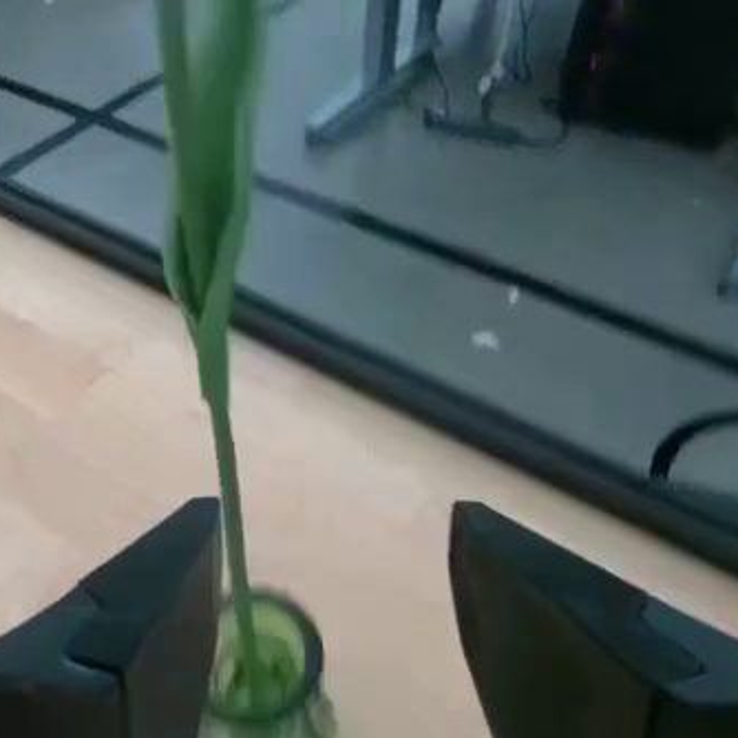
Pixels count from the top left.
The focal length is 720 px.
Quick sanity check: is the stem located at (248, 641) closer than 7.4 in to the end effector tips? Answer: Yes
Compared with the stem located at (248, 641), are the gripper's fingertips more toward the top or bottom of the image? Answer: Top
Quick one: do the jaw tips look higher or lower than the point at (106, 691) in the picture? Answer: Higher
